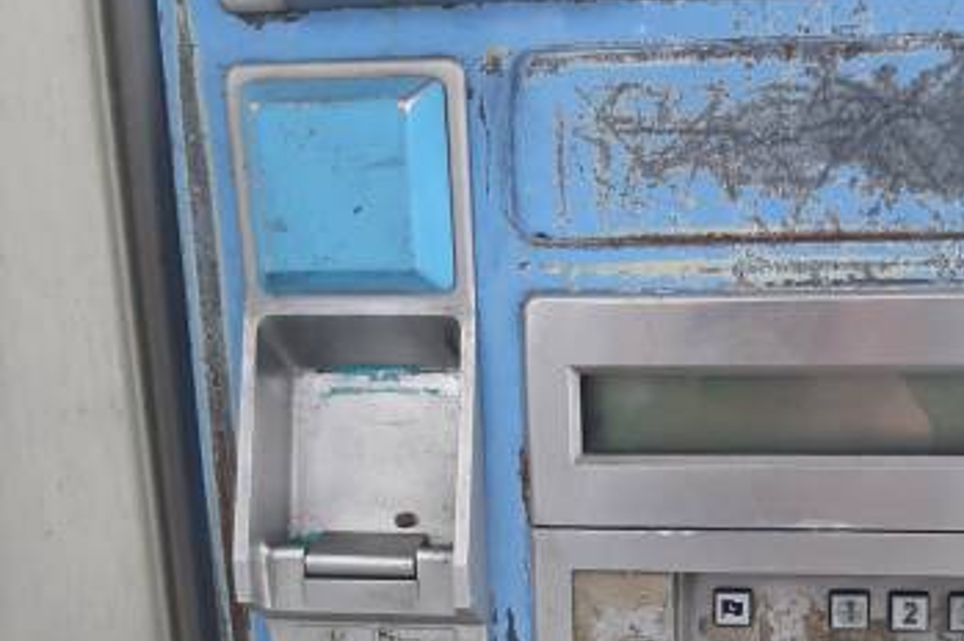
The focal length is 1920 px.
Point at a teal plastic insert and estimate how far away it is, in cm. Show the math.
Position in the image: (349, 183)
Edges: (291, 75), (404, 291)
Size in the image = sqrt((404 - 291)^2 + (291 - 75)^2) = 244 px
True size ≈ 8.8 cm
Depth = focal length * true size / size in the image = 1920 * 8.8 / 244 = 69.2 cm
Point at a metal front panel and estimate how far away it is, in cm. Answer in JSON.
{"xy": [818, 349], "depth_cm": 70.0}
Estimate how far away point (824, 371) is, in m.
0.709
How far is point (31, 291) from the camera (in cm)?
74.3
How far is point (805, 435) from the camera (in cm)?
72.3
